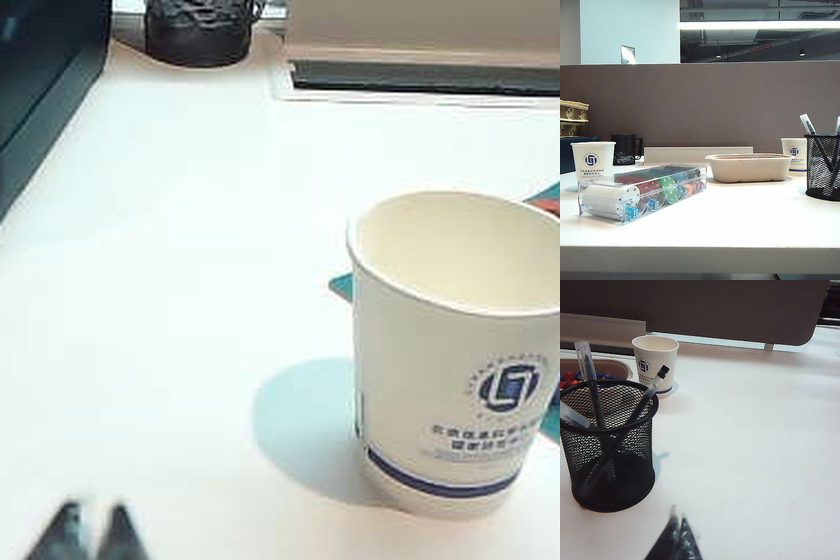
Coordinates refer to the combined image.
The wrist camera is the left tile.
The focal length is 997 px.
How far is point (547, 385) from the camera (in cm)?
29.6
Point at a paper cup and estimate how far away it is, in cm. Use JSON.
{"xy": [470, 349], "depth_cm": 28.1}
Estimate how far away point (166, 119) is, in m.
0.586
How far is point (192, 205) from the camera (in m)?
0.493
